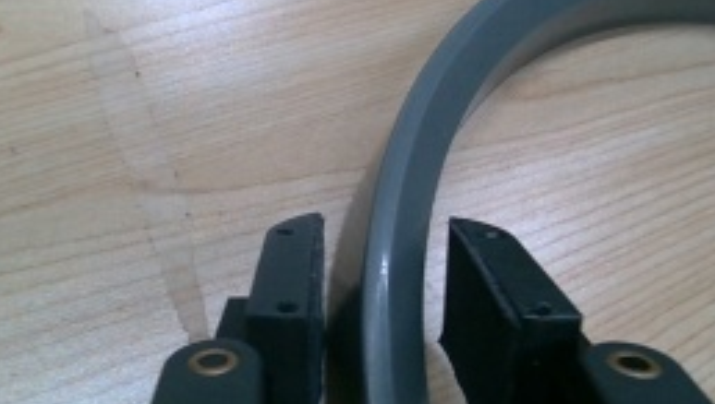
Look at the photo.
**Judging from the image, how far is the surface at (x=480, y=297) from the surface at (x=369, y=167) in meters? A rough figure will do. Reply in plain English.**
Approximately 0.06m.

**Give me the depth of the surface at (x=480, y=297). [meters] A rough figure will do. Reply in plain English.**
Somewhere near 0.08m.

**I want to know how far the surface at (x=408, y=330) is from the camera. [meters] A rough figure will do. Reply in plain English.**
The camera is 0.09m from the surface at (x=408, y=330).

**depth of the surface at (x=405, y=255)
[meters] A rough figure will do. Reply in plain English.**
0.09m.

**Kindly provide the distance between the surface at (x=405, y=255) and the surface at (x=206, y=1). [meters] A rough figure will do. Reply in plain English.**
It's about 0.09m.

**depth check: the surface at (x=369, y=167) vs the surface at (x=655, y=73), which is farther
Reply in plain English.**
I think the surface at (x=655, y=73).

